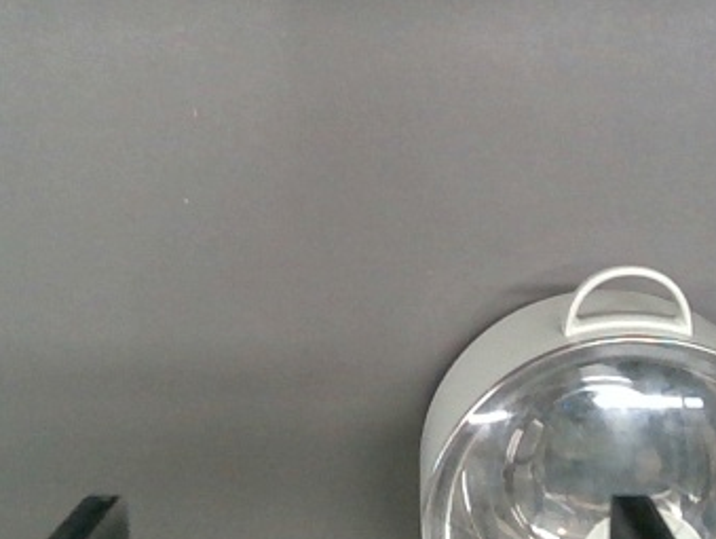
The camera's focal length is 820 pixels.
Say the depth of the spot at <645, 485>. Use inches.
22.4 in.
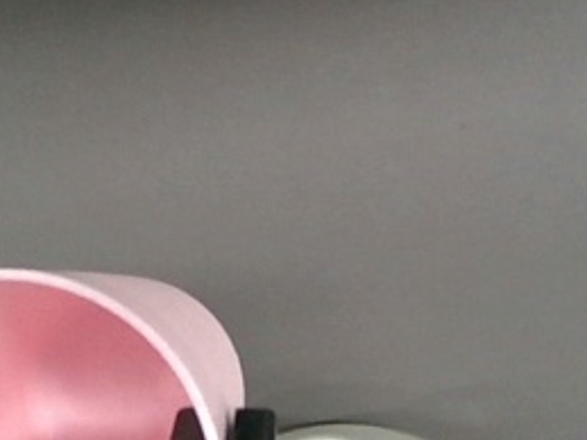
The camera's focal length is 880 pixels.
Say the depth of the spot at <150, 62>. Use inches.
20.9 in.
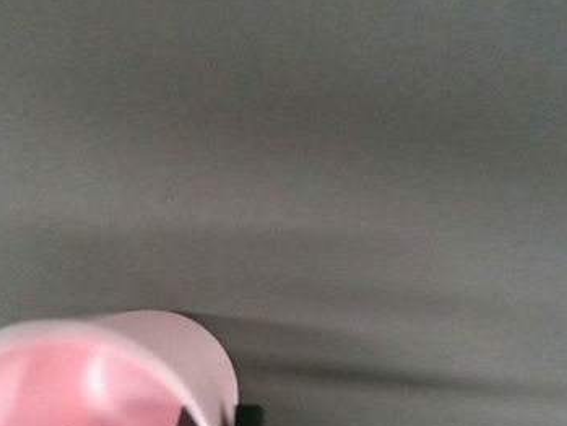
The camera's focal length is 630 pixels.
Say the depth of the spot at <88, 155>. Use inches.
8.5 in.
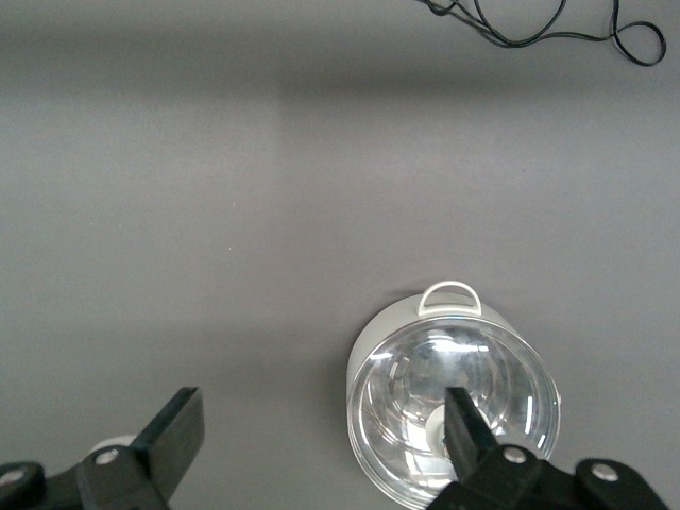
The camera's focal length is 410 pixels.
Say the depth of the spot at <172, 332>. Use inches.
23.7 in.
